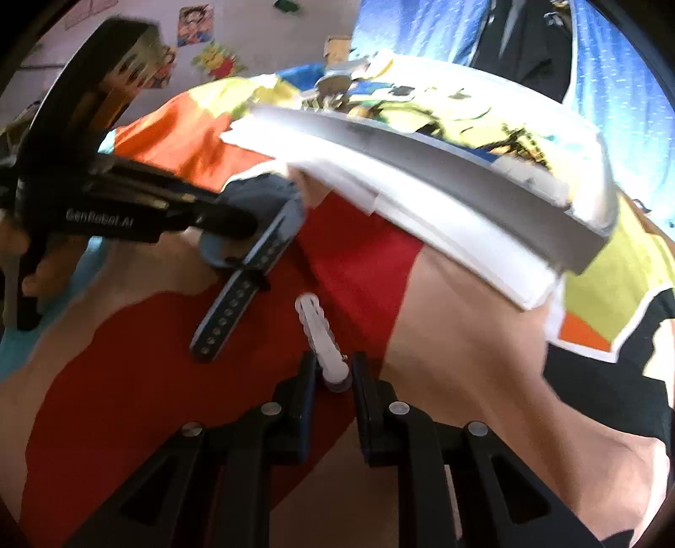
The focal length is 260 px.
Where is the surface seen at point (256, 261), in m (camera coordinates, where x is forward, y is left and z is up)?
(0.128, 0.039, 0.017)

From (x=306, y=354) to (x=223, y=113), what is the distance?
37.4 cm

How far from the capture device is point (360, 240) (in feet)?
0.543

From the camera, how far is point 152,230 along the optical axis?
91 mm

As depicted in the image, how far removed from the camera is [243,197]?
0.454 feet

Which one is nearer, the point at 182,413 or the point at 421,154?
the point at 182,413

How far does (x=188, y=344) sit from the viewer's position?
0.379ft

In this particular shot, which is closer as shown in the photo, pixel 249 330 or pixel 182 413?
pixel 182 413

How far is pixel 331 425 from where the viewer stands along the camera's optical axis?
0.108 m

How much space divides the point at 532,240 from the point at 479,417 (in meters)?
0.099

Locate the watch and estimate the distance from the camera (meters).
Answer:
[249, 235], 0.144 meters

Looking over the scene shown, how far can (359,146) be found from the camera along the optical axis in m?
0.164

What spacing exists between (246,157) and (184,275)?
0.146 m

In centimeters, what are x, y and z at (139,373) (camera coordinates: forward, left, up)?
(9.1, 8.9, -3.7)

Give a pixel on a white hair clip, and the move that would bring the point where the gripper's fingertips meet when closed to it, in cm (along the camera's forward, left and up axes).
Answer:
(320, 337), offset (-0.3, 0.7, 1.5)

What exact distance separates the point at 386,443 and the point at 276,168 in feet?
0.706

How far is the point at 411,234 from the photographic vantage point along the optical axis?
6.49 inches

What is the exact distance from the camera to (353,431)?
105 mm
